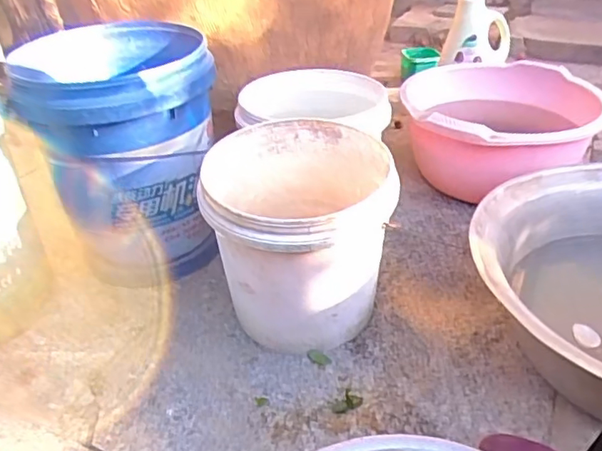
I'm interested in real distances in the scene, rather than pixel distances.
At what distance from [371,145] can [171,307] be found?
0.422 m

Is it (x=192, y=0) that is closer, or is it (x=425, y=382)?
(x=425, y=382)

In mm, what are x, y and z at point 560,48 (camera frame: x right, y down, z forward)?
(937, -638, 2038)

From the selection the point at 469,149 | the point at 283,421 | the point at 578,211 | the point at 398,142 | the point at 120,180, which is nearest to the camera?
the point at 283,421

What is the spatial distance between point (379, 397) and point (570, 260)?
448mm

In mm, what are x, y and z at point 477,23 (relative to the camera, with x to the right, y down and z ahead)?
(470, -538, 1500)

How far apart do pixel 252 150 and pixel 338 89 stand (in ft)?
0.912

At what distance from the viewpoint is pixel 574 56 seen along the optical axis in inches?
79.25

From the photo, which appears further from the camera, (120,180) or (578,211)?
(578,211)

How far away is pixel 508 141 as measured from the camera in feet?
3.356

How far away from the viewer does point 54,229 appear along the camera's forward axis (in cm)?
108.5

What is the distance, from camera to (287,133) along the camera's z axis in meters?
0.881

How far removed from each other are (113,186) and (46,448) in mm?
375

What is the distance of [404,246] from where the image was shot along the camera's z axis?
1.076m

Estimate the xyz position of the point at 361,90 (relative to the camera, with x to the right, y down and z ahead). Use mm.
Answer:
(115, -255, 1062)

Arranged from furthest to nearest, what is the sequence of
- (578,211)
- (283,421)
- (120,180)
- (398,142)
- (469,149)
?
1. (398,142)
2. (469,149)
3. (578,211)
4. (120,180)
5. (283,421)

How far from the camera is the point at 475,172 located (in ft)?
3.776

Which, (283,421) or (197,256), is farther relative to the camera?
(197,256)

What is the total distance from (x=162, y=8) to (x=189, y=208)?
1.291 feet

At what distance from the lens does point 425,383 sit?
0.801 metres

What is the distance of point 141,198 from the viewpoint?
2.908ft

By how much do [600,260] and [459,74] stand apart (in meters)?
0.573

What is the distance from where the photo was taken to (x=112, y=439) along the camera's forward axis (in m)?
0.743
